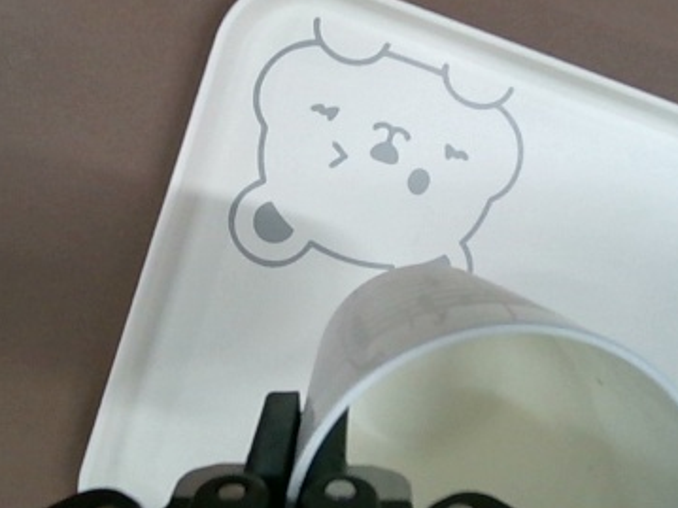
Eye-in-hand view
Query: So how far away from us is the cup at (x=535, y=463) in this picture?
Result: It's roughly 19.0 centimeters from the lens.
Query: i need the depth for pixel (x=223, y=203)
Result: Approximately 26.0 centimeters.
Query: Say how far the cup at (x=535, y=463) is from pixel (x=592, y=250).
Result: Close to 12.0 centimeters.
